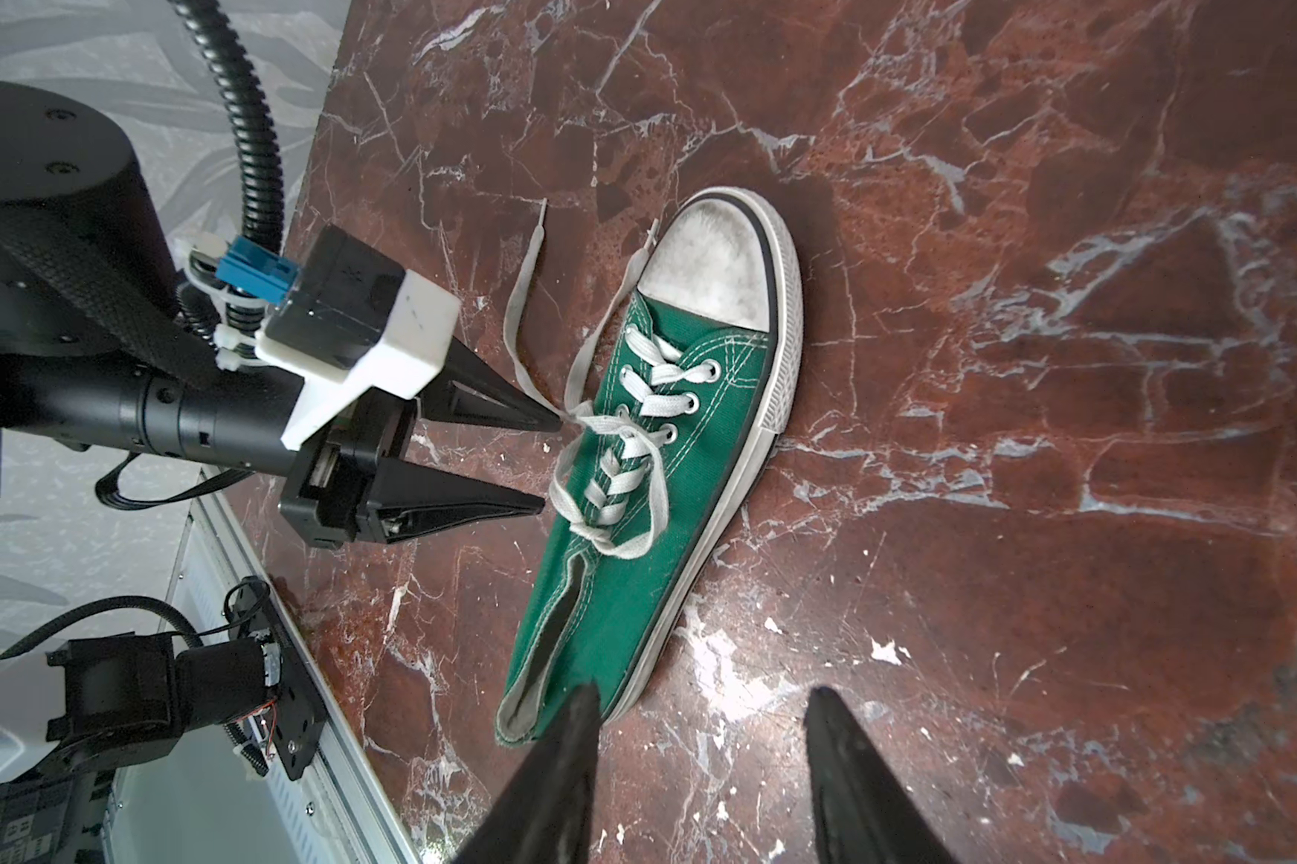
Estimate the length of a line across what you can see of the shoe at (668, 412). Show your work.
Actual size ≈ 24.7 cm
Endpoints: (496, 732), (776, 213)
Size in pixels = sqrt((776 - 496)^2 + (732 - 213)^2) = 590 px
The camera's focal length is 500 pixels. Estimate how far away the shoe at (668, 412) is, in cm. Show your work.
Depth = focal length * actual size / size in pixels = 500 * 24.7 / 590 = 20.9 cm
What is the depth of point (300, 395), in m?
0.206
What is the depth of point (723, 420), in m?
0.221
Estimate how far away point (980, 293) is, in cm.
19.9
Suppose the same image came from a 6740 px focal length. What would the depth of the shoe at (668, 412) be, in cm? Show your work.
Depth = focal length * actual size / size in pixels = 6740 * 24.7 / 590 = 282.2 cm
